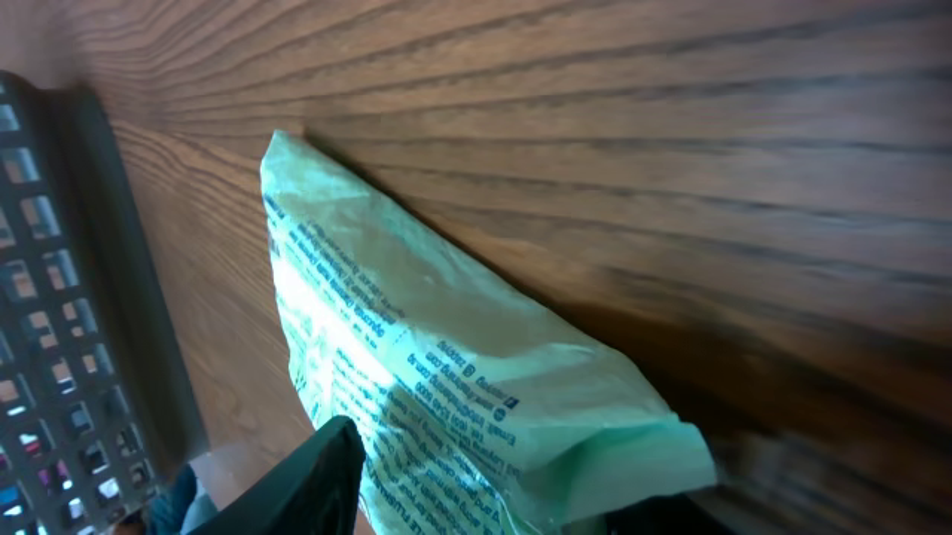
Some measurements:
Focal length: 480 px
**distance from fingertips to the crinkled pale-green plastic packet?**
2.3 centimeters.

